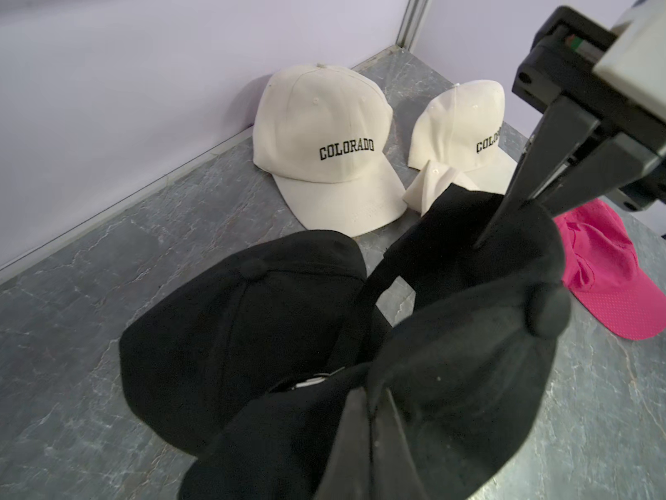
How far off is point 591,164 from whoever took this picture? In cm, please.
approximately 10.5 cm
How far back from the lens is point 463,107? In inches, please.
approximately 16.0 in
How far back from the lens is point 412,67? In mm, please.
approximately 591 mm
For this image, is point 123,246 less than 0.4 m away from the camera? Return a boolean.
true
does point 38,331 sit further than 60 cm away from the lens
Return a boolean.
false
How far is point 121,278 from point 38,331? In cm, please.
approximately 6.7 cm
